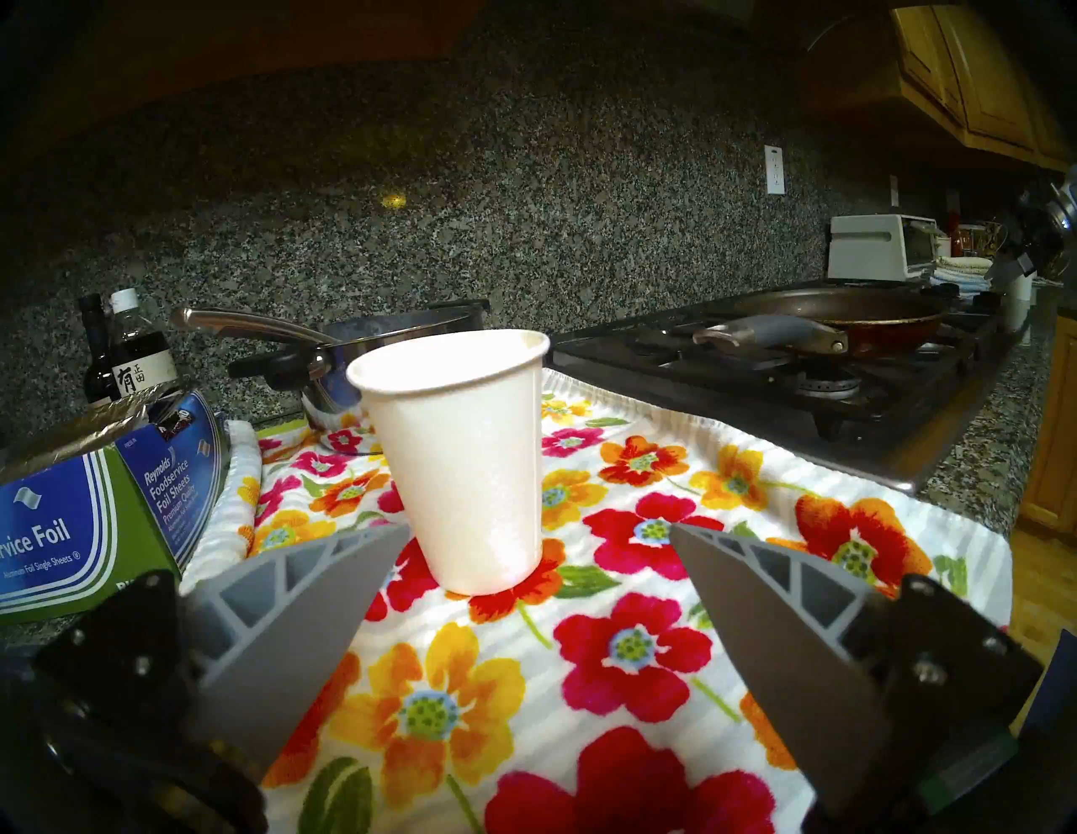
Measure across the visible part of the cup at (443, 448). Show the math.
Actual span ≈ 12.0 cm
Edges: (438, 582), (448, 333)
Span in the image = √((448 − 438)² + (582 − 333)²) = 249 px
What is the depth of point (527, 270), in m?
0.656
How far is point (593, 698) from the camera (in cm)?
12.9
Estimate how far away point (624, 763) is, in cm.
10.7
